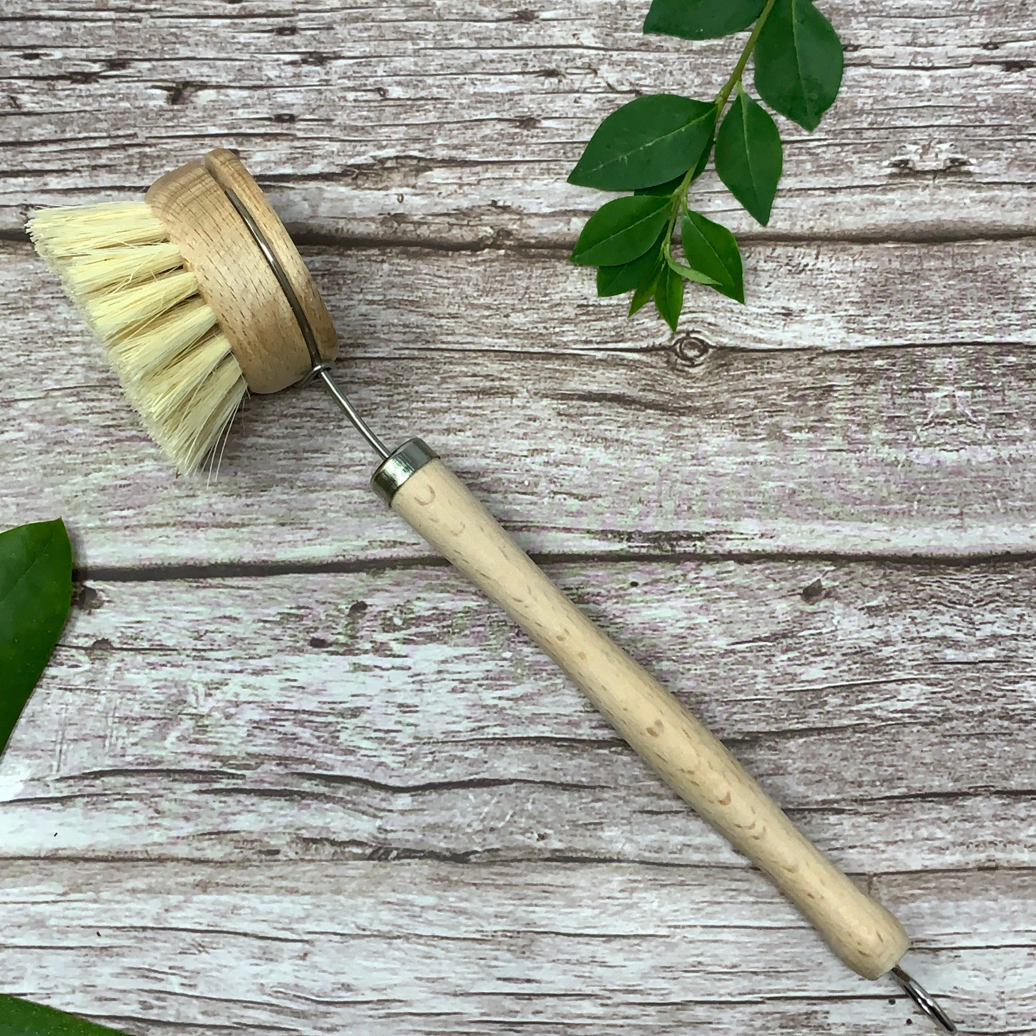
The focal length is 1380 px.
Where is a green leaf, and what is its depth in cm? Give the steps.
Position in the image: (645, 143)
Endpoints: (569, 180), (715, 110)
Apparent span = √((715 - 569)² + (180 - 110)²) = 162 px
True span ≈ 3.6 cm
Depth = focal length × true span / apparent span = 1380 × 3.6 / 162 = 30.7 cm
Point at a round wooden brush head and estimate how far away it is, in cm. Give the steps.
Position in the image: (243, 268)
Endpoints: (186, 165), (300, 376)
Apparent span = √((300 - 186)² + (376 - 165)²) = 240 px
True span ≈ 4.9 cm
Depth = focal length × true span / apparent span = 1380 × 4.9 / 240 = 28.2 cm
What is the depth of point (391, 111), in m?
0.315
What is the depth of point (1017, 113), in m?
0.316
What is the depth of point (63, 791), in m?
0.310
